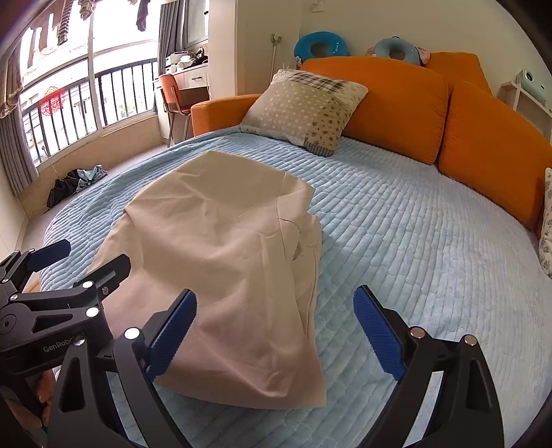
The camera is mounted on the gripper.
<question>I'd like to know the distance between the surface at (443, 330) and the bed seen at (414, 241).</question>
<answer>18.2 centimeters</answer>
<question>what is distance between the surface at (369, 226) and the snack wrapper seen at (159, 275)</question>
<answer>Not in this picture</answer>
